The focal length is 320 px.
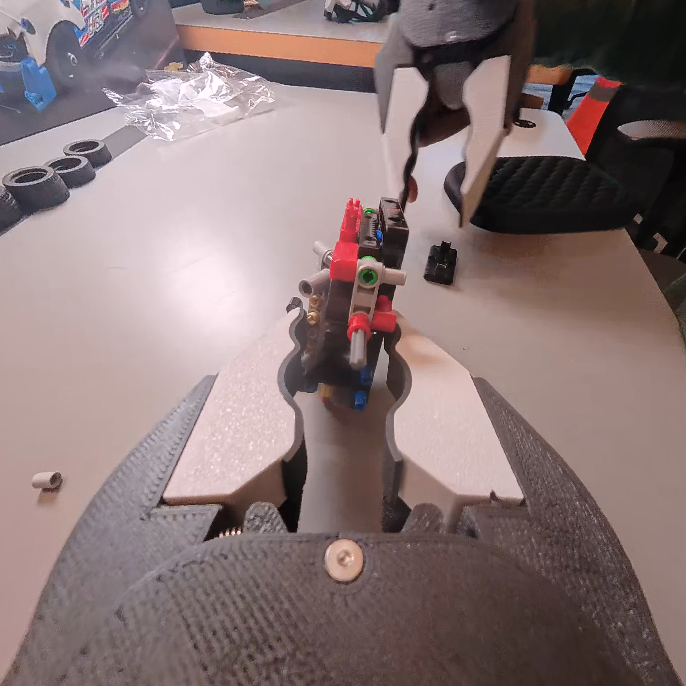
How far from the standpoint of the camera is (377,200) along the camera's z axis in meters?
0.335

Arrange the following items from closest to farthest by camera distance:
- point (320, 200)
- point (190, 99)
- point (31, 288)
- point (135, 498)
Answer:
point (135, 498)
point (31, 288)
point (320, 200)
point (190, 99)

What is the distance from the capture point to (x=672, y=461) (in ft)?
0.570

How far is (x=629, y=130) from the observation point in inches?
22.15

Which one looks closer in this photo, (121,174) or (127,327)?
(127,327)

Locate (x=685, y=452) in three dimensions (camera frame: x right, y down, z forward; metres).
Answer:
(0.192, 0.062, 0.177)

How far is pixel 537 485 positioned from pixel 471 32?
262 millimetres

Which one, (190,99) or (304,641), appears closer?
(304,641)

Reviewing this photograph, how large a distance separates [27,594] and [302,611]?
0.168 meters

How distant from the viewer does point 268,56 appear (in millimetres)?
548

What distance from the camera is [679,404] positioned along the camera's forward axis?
195 millimetres

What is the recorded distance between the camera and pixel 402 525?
15.2 cm

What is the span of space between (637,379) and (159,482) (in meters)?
0.270

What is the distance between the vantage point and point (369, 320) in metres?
0.107

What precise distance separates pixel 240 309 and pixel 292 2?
3.110 ft

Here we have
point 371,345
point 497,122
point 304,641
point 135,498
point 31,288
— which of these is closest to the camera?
point 304,641

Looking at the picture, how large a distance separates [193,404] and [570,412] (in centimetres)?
20.8

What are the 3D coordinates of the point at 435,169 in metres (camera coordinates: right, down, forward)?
(0.111, -0.209, 0.383)

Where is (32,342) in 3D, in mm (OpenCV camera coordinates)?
(-205, 0, 212)

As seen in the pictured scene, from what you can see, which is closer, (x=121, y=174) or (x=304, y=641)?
(x=304, y=641)

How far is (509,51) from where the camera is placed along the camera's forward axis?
0.196m

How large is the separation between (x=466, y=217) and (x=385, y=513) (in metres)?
0.203

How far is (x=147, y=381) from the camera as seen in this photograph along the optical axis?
19.7 centimetres
